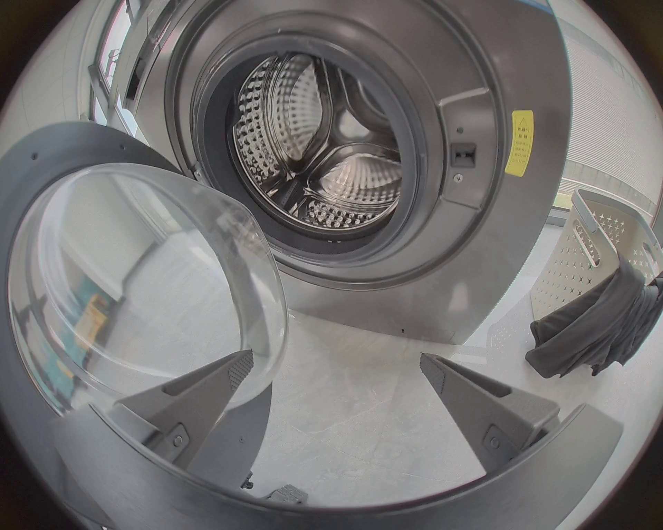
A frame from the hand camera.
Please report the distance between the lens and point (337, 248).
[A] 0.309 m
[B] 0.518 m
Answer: [A] 0.309 m
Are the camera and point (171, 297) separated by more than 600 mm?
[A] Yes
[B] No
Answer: [A] Yes
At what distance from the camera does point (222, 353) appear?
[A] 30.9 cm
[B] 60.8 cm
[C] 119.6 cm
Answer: [B] 60.8 cm
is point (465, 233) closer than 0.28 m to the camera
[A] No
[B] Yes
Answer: [B] Yes
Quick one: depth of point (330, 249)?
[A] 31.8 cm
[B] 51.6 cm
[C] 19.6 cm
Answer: [A] 31.8 cm
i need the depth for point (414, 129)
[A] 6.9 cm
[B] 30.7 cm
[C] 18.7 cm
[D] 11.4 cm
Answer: [D] 11.4 cm
